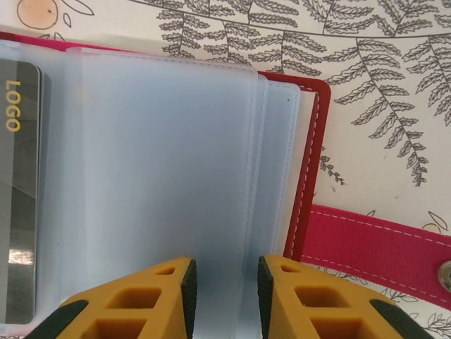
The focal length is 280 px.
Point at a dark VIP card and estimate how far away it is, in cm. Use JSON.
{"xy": [21, 78], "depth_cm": 8.3}
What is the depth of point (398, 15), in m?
0.092
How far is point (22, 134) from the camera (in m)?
0.085
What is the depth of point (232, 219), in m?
0.090
